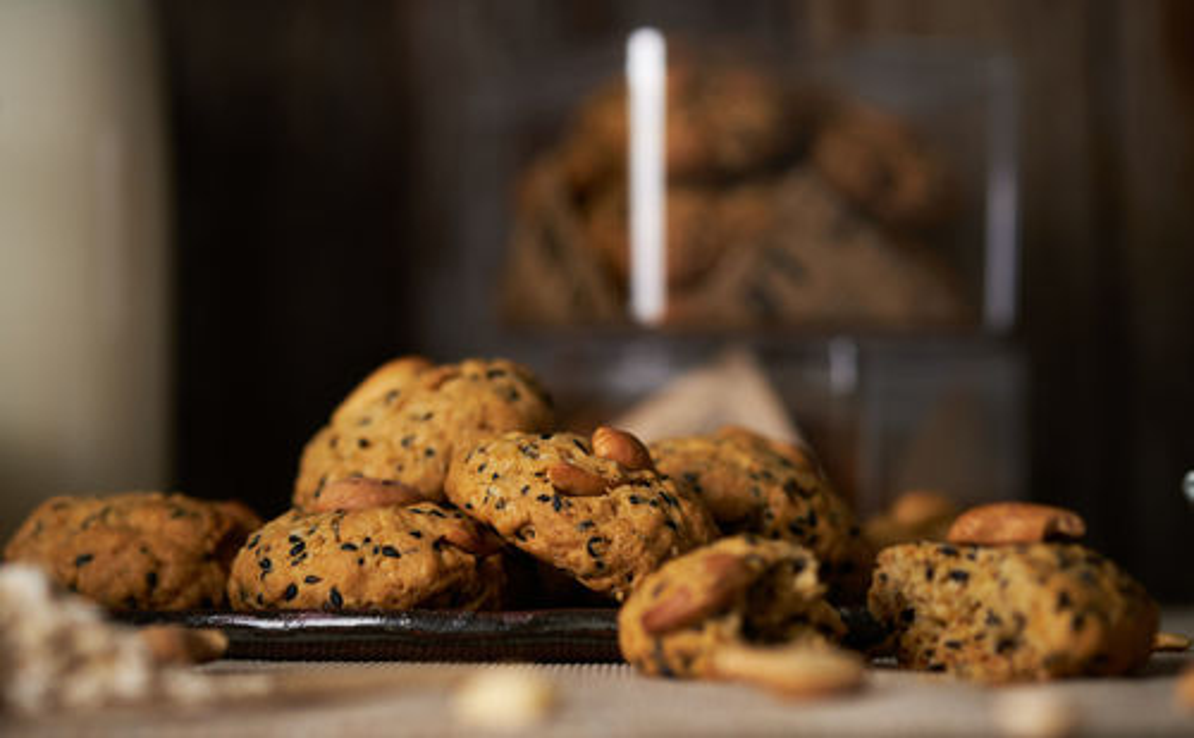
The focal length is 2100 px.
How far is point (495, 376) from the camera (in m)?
0.438
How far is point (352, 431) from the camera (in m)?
0.435
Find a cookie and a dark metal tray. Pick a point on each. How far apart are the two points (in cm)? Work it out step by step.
Cookie: pixel (1011, 610), depth ≈ 36.6 cm
Dark metal tray: pixel (409, 634), depth ≈ 38.2 cm
Gap in the image plane ≈ 10.6 cm
Depth gap = 38.2 − 36.6 = 1.6 cm
Distance = √(gap in the image plane² + depth gap²) = √(10.6² + 1.6²) = 10.7 cm
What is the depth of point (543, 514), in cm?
38.3
